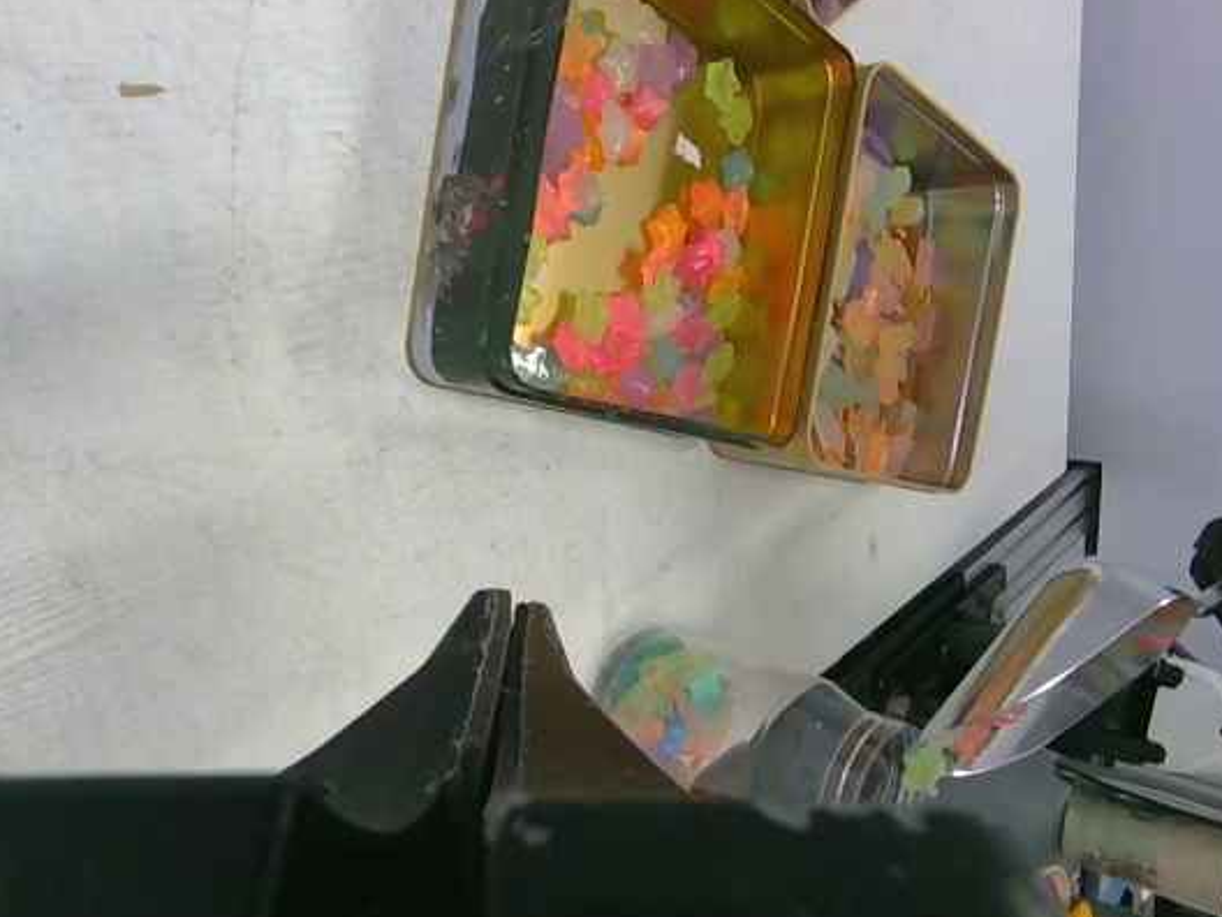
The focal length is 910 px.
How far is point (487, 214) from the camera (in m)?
0.291
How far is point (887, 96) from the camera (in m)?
0.428
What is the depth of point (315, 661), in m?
0.314
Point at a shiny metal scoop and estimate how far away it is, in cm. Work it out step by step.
Pixel: (1098, 624)
Edges: (950, 772), (1142, 581)
Size in pixels = sqrt((1142 - 950)**2 + (772 - 581)**2) = 271 px
Actual size ~ 9.5 cm
Depth = focal length * actual size / size in pixels = 910 * 9.5 / 271 = 31.9 cm
